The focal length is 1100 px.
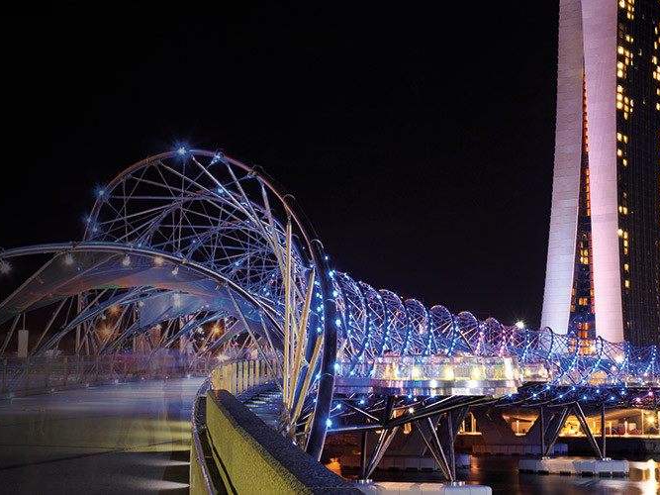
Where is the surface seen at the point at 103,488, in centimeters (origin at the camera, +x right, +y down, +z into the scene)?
(-223, 239, 1073)

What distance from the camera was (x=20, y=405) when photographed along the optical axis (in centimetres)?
2726

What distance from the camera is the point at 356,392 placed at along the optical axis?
172 feet

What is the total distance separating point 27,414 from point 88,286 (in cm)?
2917

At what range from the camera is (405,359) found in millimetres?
51716

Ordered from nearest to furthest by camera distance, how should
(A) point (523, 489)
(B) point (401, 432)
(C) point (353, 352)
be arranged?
(C) point (353, 352)
(A) point (523, 489)
(B) point (401, 432)

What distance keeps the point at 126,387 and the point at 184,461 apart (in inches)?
1245

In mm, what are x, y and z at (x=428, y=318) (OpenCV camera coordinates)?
(5621, 4087, 65298)

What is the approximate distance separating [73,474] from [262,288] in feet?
177

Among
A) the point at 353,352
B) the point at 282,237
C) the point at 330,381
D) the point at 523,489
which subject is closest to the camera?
the point at 330,381

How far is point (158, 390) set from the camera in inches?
1625

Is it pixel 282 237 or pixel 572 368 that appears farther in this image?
pixel 572 368

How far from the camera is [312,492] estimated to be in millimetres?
4410

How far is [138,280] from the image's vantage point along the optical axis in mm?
54314

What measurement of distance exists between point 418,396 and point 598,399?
27.8 meters

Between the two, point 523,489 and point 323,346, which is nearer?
point 323,346

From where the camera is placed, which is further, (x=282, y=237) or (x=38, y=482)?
(x=282, y=237)

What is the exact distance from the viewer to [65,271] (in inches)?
1830

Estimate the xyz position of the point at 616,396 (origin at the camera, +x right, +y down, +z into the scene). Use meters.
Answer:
(20.10, 10.57, 82.25)

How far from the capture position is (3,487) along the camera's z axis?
1058cm

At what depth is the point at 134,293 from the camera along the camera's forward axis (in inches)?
2617

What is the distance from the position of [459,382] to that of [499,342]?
100 feet

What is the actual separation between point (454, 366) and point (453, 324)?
53.8 feet
